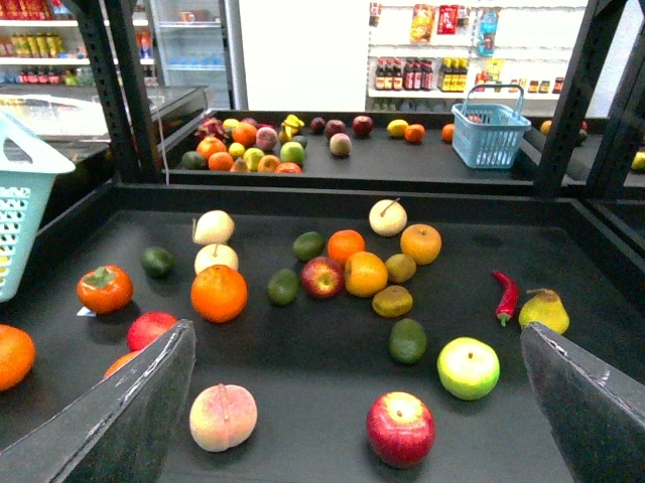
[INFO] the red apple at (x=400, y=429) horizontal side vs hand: right
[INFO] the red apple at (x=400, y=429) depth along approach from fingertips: 22cm
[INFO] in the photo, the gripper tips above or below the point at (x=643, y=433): above
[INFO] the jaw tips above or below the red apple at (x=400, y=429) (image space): above
